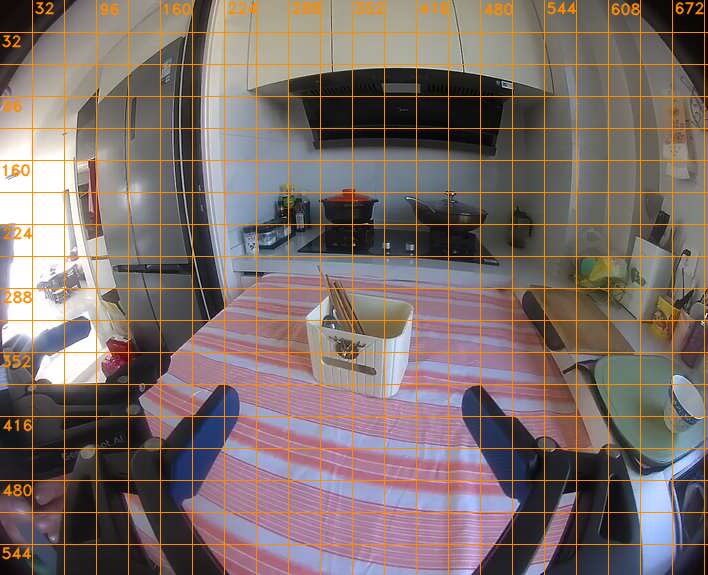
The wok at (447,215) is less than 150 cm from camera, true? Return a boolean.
True
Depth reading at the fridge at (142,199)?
88.5 cm
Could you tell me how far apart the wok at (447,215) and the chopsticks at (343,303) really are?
62.6 cm
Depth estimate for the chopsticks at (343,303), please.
50.3 cm
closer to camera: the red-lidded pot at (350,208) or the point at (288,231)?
The red-lidded pot at (350,208)
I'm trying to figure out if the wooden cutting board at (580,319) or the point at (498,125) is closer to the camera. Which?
The wooden cutting board at (580,319)
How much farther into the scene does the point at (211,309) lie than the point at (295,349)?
47.5 cm
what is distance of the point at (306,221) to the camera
135.6 cm
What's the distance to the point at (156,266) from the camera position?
103.5 cm
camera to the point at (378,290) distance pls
80.7 cm
